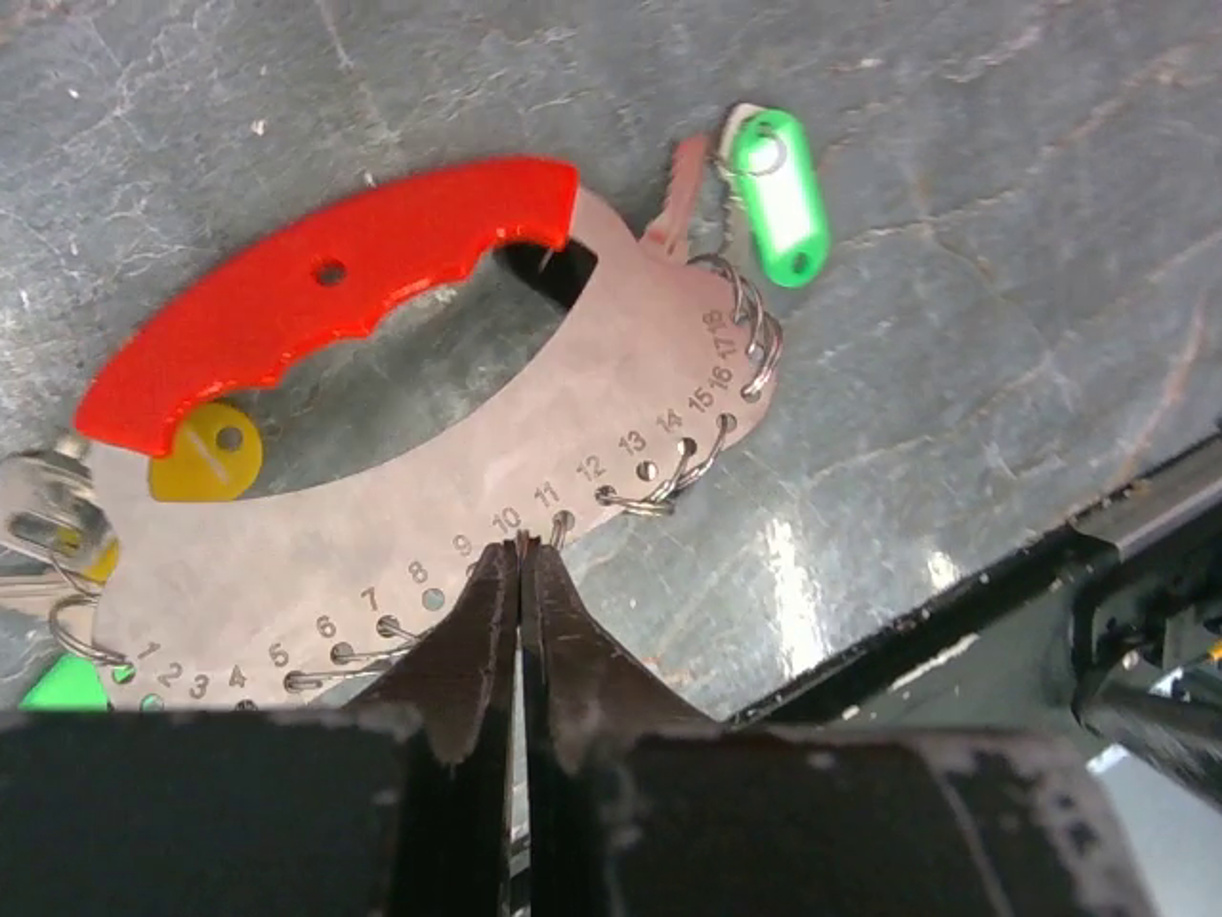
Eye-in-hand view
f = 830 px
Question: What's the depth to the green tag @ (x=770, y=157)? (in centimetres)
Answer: 21.4

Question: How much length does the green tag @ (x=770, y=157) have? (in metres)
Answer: 0.049

